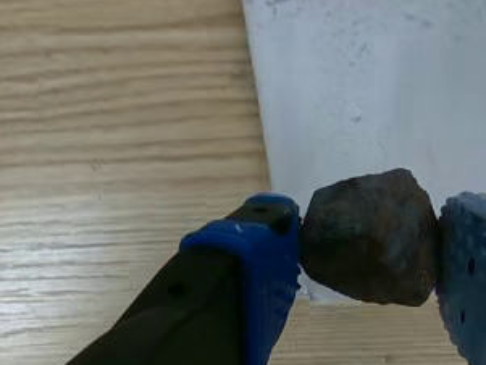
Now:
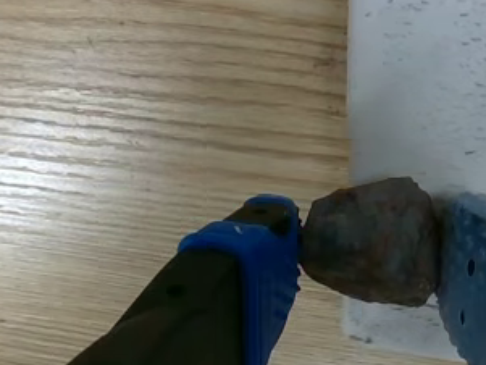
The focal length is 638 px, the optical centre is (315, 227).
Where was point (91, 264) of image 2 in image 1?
[72, 285]
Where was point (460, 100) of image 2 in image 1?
[340, 79]
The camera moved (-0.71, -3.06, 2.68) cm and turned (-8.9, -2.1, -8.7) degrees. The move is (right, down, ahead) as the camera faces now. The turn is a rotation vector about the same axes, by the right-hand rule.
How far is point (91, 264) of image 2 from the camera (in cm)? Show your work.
In image 1: (72, 285)
Lens distortion: small
Without the rotation = (72, 285) rotated by (8.9, 2.1, 8.7) degrees = (99, 151)
Disparity in y = 151 - 264 = -113 px
Pixels from centre = 151 - 227 = -76 px
Depth = (focal length * move down - pixels from centre * move ahead) / disparity = (638 * (-3.06) - (-76) * 2.68) / (-113) = (-1952.28 - (-203.68)) / (-113) = -1748.6 / (-113) = 15.5 cm
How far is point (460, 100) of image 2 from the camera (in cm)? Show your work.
In image 1: (340, 79)
Lens distortion: small
Without the rotation = (340, 79) rotated by (8.9, 2.1, 8.7) degrees = (396, -23)
Disparity in y = -23 - 100 = -123 px
Pixels from centre = -23 - 227 = -250 px
Depth = (focal length * move down - pixels from centre * move ahead) / disparity = (638 * (-3.06) - (-250) * 2.68) / (-123) = (-1952.28 - (-670)) / (-123) = -1282.28 / (-123) = 10.4 cm
